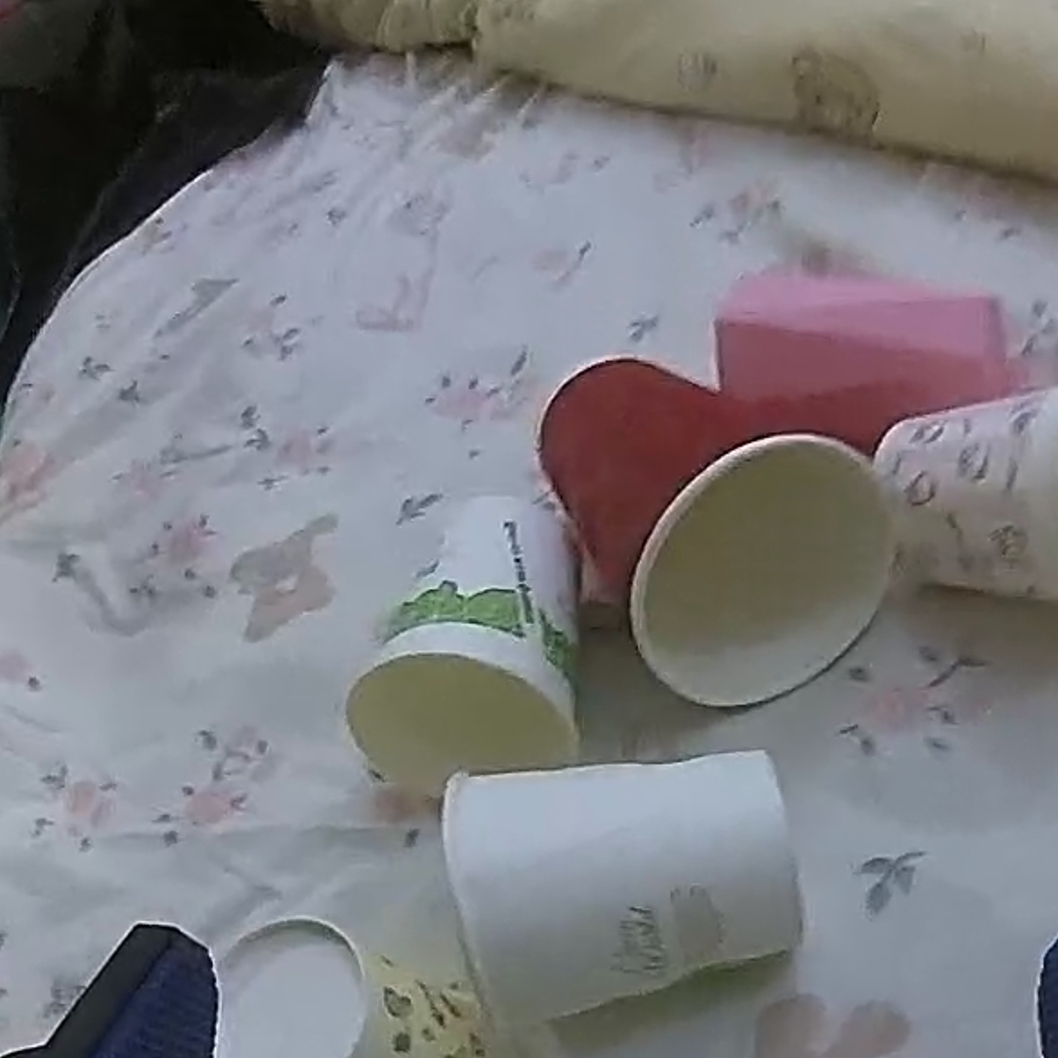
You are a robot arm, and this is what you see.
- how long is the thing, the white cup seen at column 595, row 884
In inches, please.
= 3.1
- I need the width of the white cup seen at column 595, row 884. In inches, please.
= 2.2
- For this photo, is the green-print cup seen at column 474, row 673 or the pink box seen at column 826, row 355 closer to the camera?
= green-print cup
